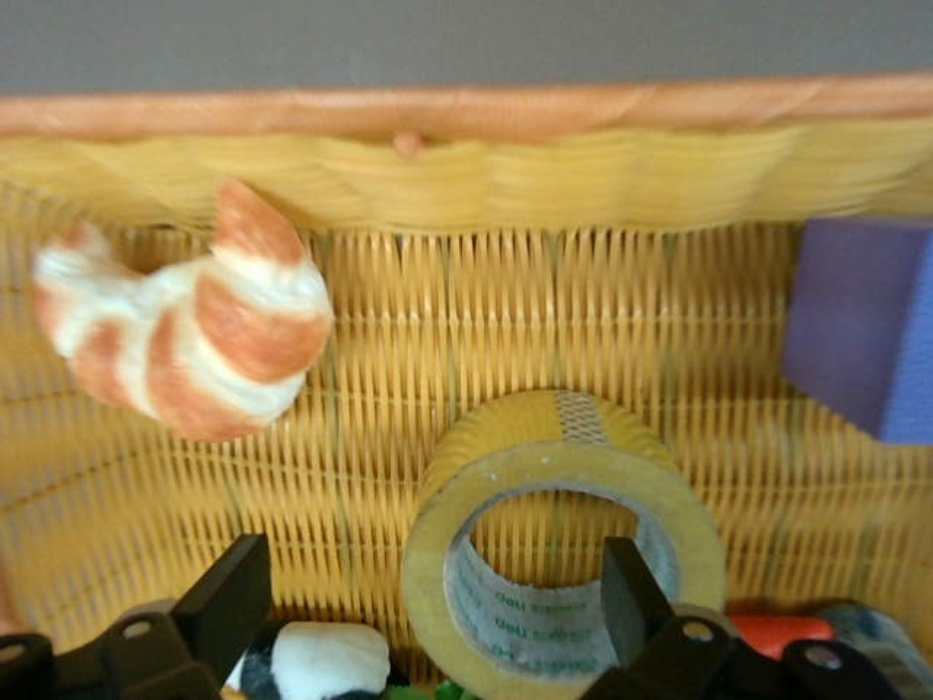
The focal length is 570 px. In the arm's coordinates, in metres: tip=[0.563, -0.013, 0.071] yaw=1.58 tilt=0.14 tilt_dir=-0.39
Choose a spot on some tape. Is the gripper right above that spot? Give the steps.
Tape: at (506, 638)
Spot straight below the gripper: (444, 527)
Offset right in the picture ≈ 0.020 m
Offset up in the picture ≈ -0.058 m
Picture right, in the arm's axes = (cos(yaw), sin(yaw)) = (cos(1.58), sin(1.58)) = (-0.009, 1.000)
Picture up, in the arm's axes = (-sin(yaw), cos(yaw)) = (-1.000, -0.009)
Move = offset right * picture right + offset up * picture up = 0.020 * (-0.009, 1.000) + (-0.058) * (-1.000, -0.009) = (0.058, 0.021) m
New position = tip + move = (0.563, -0.013) + (0.058, 0.021) = (0.621, 0.008) m
Distance to move = sqrt(0.058^2 + 0.021^2) = 0.062 m
Lined up (within 0.02 m)? 0.062 >= 0.02, so no
